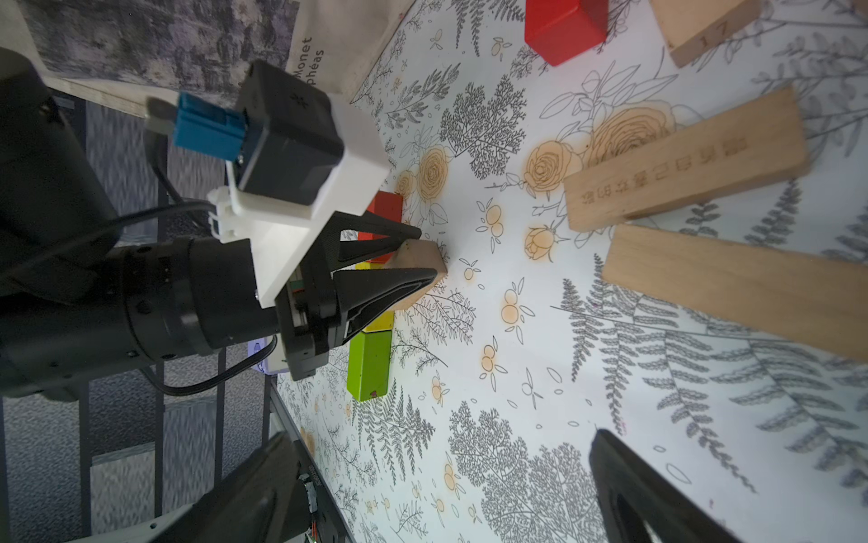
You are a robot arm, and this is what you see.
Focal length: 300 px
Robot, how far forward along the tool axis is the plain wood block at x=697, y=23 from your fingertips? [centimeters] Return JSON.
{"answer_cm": 7.5}
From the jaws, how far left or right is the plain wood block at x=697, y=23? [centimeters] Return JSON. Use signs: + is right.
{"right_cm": 9.3}
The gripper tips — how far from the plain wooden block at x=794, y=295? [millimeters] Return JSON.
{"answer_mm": 117}
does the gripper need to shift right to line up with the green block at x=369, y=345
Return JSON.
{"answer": false}
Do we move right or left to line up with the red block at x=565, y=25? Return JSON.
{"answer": "right"}
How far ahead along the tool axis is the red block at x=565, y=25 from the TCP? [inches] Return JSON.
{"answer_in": 4.4}
